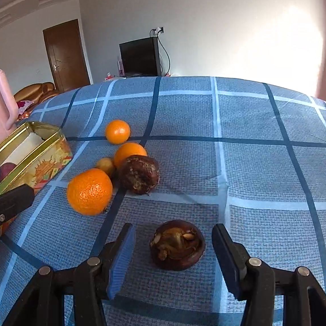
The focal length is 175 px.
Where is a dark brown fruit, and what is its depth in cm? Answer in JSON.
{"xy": [177, 244], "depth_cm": 11.3}
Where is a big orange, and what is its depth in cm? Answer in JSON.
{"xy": [90, 191], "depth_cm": 13.9}
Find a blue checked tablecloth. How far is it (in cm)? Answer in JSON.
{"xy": [256, 168], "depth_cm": 18.7}
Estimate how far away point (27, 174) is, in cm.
16.6
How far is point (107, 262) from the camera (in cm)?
7.4
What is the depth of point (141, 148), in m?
0.185
